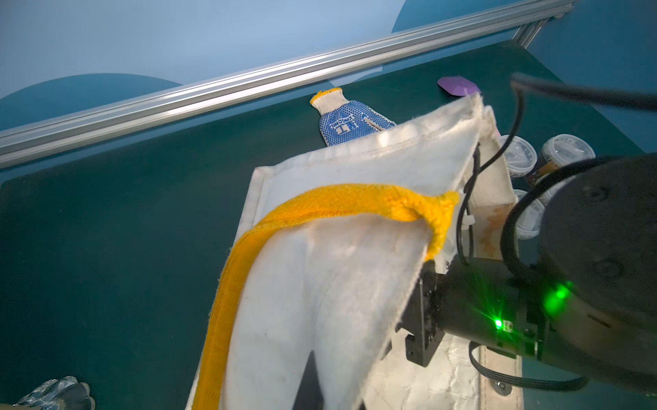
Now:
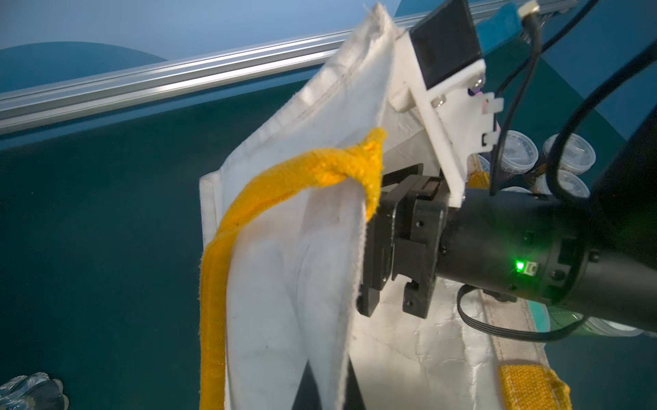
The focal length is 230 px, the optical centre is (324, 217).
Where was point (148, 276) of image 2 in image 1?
[166, 285]
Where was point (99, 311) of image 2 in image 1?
[121, 319]
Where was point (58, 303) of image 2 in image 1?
[84, 312]
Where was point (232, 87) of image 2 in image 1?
[240, 105]
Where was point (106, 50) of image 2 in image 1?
[127, 78]
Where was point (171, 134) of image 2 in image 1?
[185, 151]
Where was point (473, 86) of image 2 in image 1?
moved
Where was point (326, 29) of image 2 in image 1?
[327, 48]
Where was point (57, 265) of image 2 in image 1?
[83, 276]
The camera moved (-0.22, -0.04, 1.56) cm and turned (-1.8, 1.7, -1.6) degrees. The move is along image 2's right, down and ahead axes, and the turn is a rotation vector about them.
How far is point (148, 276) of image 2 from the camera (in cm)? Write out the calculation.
Match in image 1: (166, 285)
Lens distortion: small
With the camera's turn undone = (166, 285) rotated by (1.8, -1.7, 1.6) degrees = (155, 274)
Shift in x = 155 - 148 = 7 px, too small to triangulate
Depth by eye ≈ 30.0 cm
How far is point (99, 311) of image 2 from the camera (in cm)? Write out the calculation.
Match in image 1: (121, 319)
Lens distortion: small, but non-square pixels can throw off triangulation
Depth by eye ≈ 28.1 cm
